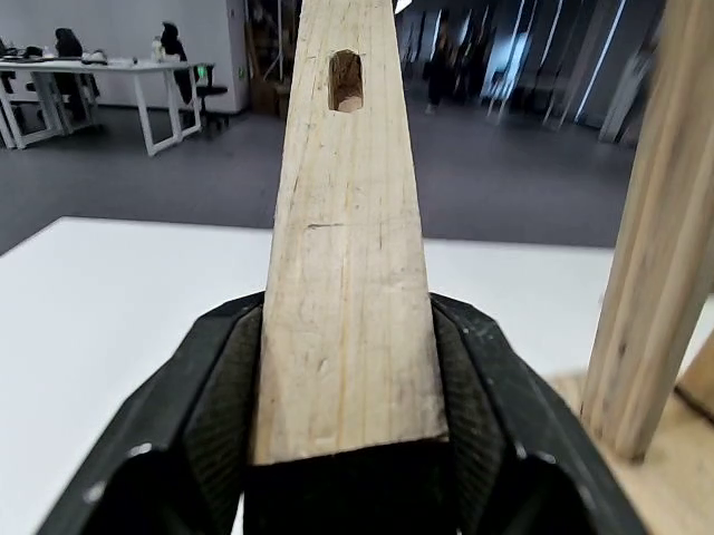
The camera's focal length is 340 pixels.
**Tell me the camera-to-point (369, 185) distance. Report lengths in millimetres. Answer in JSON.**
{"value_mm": 101}

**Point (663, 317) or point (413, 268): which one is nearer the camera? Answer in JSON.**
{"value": "point (413, 268)"}

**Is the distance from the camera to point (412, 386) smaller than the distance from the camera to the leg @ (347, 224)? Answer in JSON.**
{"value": true}

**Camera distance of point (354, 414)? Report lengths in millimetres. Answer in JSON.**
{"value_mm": 69}

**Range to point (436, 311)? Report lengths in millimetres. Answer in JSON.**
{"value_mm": 80}

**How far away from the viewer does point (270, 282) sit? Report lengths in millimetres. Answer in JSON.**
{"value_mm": 86}

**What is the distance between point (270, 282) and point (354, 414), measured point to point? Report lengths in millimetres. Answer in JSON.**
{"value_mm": 39}

